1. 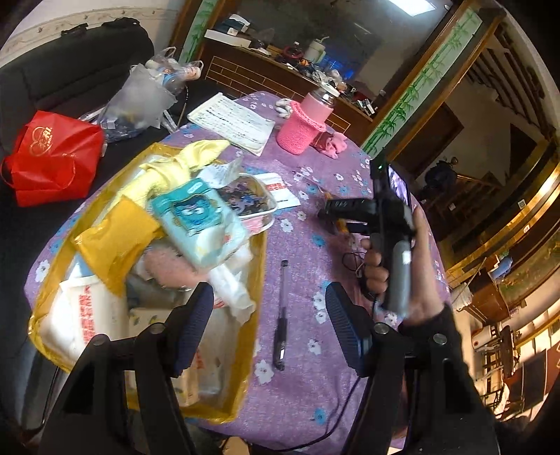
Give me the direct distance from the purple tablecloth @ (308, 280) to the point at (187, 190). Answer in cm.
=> ~20.7 centimetres.
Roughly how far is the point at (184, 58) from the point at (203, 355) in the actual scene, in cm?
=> ~180.1 centimetres.
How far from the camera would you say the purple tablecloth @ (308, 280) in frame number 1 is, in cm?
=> ~30.3 centimetres.
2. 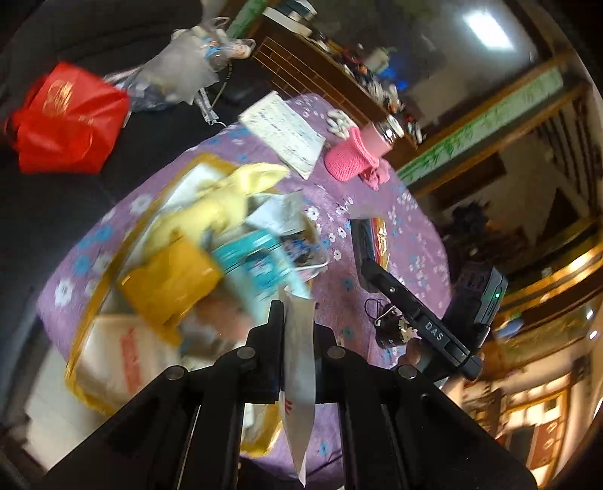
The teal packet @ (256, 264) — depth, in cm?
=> ~18.7 centimetres.
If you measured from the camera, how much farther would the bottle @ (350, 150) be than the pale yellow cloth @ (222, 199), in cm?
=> ~23.9 centimetres.
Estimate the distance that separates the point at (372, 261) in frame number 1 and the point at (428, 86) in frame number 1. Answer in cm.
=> ~153.5 centimetres.
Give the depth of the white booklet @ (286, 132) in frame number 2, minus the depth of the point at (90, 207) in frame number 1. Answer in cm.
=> 28.1 centimetres.
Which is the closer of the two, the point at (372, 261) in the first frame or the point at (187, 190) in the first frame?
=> The point at (187, 190) in the first frame.
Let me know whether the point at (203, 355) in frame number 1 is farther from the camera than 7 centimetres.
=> Yes.
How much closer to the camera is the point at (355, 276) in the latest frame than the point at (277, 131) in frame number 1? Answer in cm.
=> 12.5 centimetres.
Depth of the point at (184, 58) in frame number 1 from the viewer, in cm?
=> ~114.9 centimetres.
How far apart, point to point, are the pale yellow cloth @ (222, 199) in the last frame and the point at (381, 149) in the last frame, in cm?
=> ~37.2 centimetres.
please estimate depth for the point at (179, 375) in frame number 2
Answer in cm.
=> ~6.4 centimetres.
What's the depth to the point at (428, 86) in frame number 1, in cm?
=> ~91.8 centimetres.
